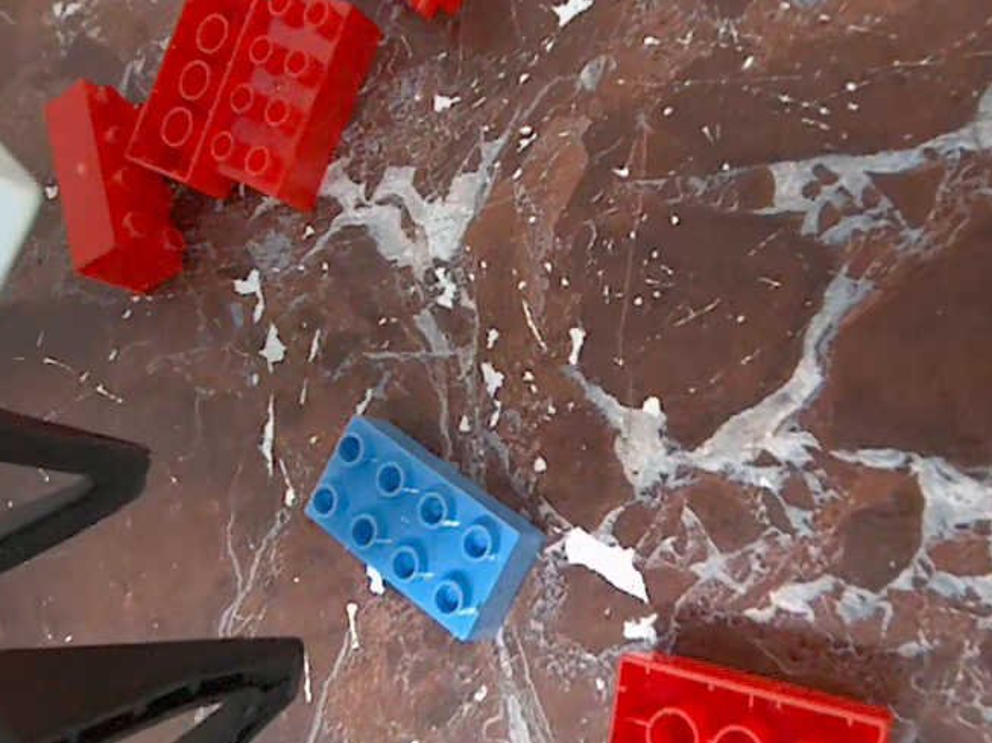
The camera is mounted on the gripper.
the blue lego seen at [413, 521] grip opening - 3 cm.
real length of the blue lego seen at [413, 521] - 7 cm.
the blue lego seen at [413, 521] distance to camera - 29 cm.
